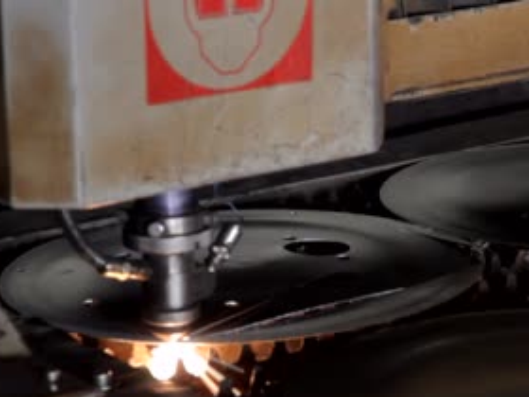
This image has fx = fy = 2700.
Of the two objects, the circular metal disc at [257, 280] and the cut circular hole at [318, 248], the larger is the circular metal disc.
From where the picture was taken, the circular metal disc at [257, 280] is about 250 cm away.
